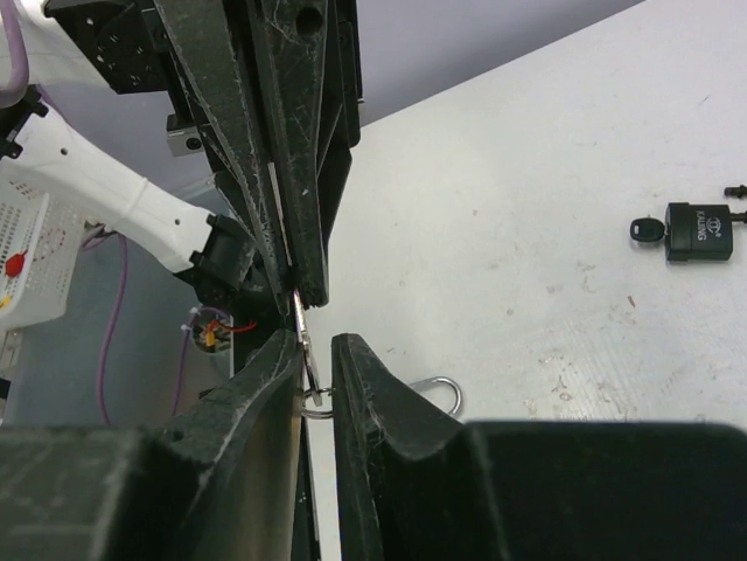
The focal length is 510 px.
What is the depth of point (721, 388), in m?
0.411
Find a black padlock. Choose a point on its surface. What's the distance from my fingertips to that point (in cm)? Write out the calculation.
Where the fingertips would meet: pixel (316, 342), depth ~ 14.9 cm
Black padlock: pixel (696, 233), depth ~ 45.5 cm
Ahead = object depth - fingertip depth = 45.5 - 14.9 = 30.6 cm
Right of the fingertips ~ 33.8 cm
Down from the fingertips ~ -6.0 cm
Distance = sqrt(ahead**2 + right**2 + down**2) = sqrt(30.6**2 + 33.8**2 + (-6.0)**2) = 46.0 cm
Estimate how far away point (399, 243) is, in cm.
62.3
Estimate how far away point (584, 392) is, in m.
0.454
